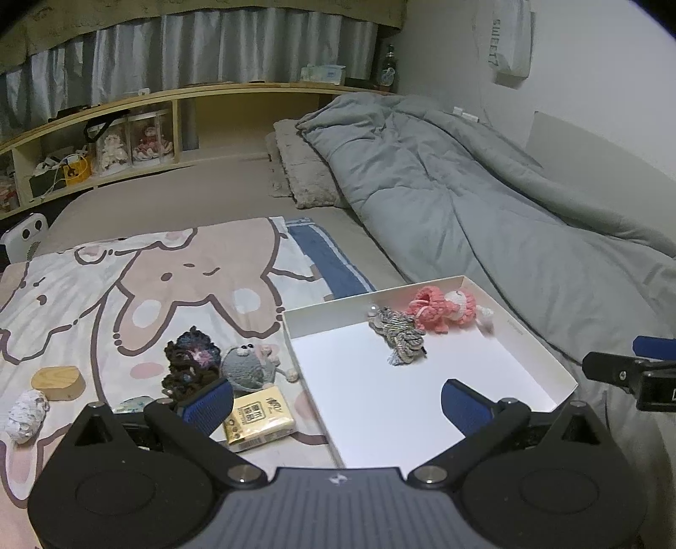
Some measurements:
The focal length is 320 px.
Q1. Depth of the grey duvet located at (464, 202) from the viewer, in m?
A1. Roughly 0.581 meters from the viewpoint.

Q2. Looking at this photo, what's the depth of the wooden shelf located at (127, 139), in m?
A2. Depth: 0.881 meters.

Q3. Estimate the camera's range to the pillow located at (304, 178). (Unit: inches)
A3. 32.3 inches or so.

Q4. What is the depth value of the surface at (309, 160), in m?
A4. I'd say 0.831 meters.

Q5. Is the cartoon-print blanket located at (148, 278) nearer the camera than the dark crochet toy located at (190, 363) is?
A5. No.

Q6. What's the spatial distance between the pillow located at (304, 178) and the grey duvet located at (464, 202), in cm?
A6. Looks like 45.0 centimeters.

